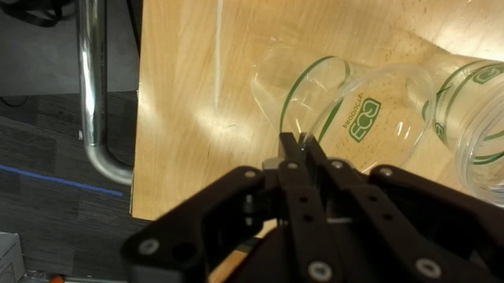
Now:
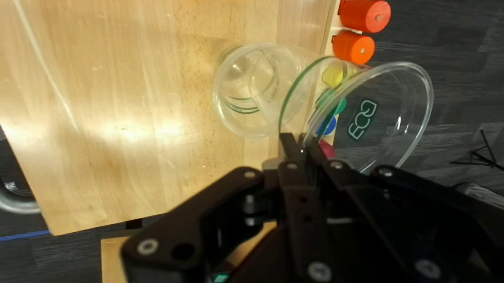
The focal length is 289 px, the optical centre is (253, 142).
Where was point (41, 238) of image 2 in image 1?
[92, 193]
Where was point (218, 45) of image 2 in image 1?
[432, 57]
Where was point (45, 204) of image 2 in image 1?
[140, 179]
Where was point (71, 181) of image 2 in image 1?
[179, 164]
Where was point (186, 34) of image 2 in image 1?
[401, 30]
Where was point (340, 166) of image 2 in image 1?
on the gripper
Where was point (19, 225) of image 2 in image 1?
[78, 173]
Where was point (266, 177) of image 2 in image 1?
on the gripper
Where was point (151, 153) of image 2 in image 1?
hidden
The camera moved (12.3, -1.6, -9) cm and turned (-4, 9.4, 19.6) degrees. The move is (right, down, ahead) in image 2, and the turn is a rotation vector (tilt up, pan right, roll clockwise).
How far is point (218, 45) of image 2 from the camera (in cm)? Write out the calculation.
Same point in image 1: (432, 57)
Lens distortion: small
Without the rotation = (432, 57) rotated by (4, -9.4, -19.6) degrees = (338, -3)
Disparity in x = 338 - 218 = 120 px
Pixels from centre = 338 - 253 = 85 px
Depth = (focal length × move right - pixels from centre × move ahead) / disparity = (289 × 12.3 - 85 × (-9)) / 120 = (3554.7 - (-765)) / 120 = 4319.7 / 120 = 36.0 cm
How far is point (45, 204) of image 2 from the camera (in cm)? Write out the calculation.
Same point in image 1: (140, 179)
Lens distortion: small
Without the rotation = (140, 179) rotated by (4, -9.4, -19.6) degrees = (101, 207)
Disparity in x = 101 - 45 = 56 px
Pixels from centre = 101 - 253 = -152 px
Depth = (focal length × move right - pixels from centre × move ahead) / disparity = (289 × 12.3 - (-152) × (-9)) / 56 = (3554.7 - 1368) / 56 = 2186.7 / 56 = 39.0 cm
